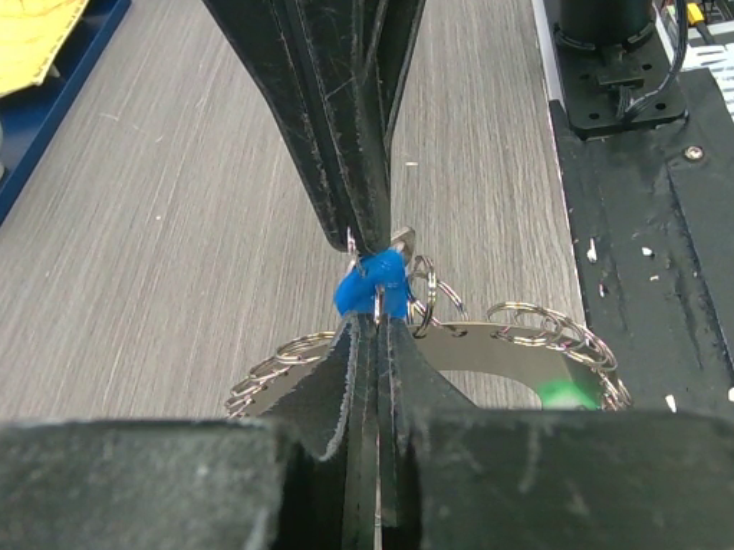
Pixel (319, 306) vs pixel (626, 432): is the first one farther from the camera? Yes.
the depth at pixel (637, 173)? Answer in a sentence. Pixel (637, 173) lies at roughly 12.9 inches from the camera.
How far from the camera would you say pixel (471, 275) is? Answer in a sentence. From the look of it, pixel (471, 275) is 12.7 inches from the camera.
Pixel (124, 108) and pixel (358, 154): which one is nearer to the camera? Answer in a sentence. Of pixel (358, 154) and pixel (124, 108), the one nearer the lens is pixel (358, 154).
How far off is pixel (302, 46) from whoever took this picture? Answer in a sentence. From the lens, pixel (302, 46) is about 4.2 inches away.
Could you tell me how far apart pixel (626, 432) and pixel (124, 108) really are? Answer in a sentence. From pixel (626, 432) to pixel (124, 108) it is 22.5 inches.
